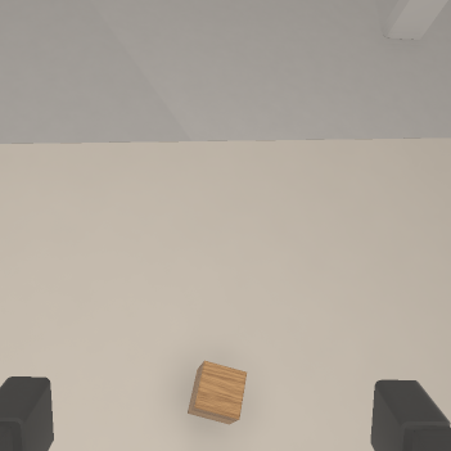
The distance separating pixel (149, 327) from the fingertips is 13.5 in.
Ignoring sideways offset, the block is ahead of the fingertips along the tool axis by 9.9 in.
